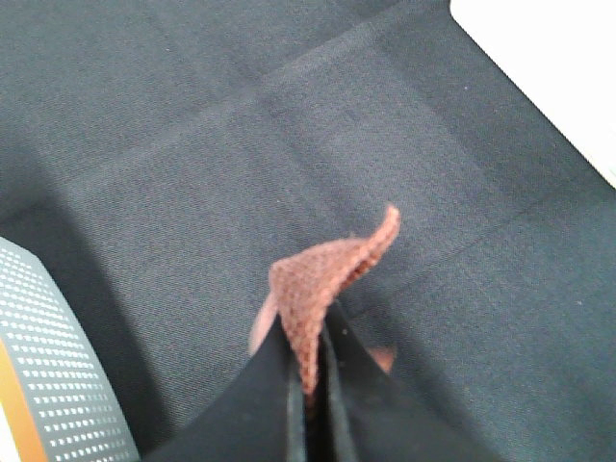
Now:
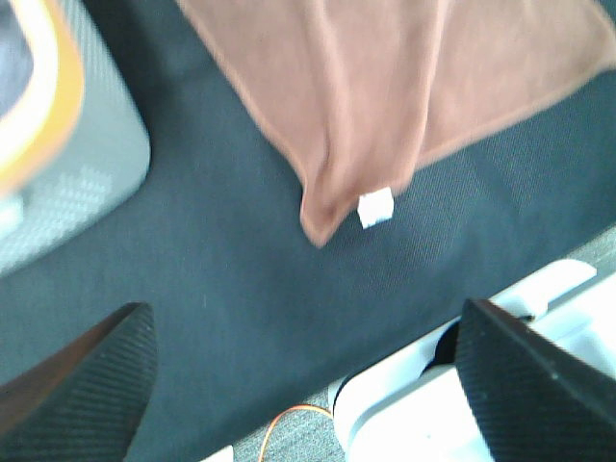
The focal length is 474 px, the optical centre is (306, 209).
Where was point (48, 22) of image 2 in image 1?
out of view
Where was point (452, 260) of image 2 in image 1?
out of view
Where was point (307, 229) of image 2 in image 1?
out of view
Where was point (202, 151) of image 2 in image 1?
out of view
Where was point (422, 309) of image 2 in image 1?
out of view
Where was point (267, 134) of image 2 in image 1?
out of view
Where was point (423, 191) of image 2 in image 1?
out of view
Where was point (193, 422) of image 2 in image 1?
out of view
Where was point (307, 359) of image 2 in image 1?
out of view
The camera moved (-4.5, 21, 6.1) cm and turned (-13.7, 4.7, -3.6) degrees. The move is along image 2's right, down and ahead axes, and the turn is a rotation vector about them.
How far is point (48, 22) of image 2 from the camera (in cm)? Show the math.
In image 1: out of view, so can't triangulate
Estimated depth: about 21.2 cm
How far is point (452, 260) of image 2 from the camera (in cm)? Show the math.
In image 1: out of view, so can't triangulate
Estimated depth: about 39.6 cm
